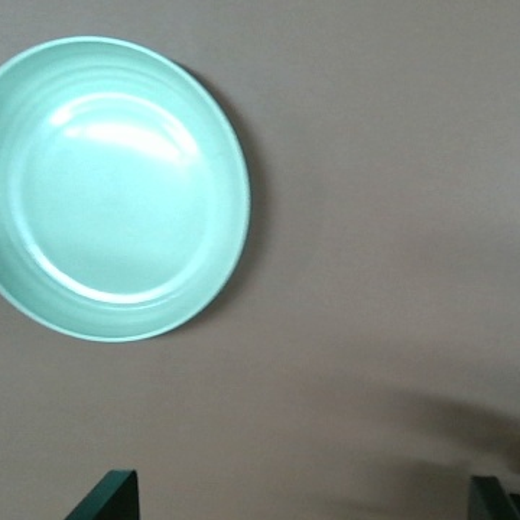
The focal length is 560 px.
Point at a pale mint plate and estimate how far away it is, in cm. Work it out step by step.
Location: (101, 179)
Edge pixels: (101, 38), (101, 340)
Span in the image = 340 − 38 = 302 px
Real span ≈ 19.8 cm
Distance from the camera = focal length × real span / span in the image = 560 × 19.8 / 302 = 36.7 cm
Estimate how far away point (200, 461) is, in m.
0.430
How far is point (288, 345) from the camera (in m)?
0.406
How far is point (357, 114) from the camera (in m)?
0.371
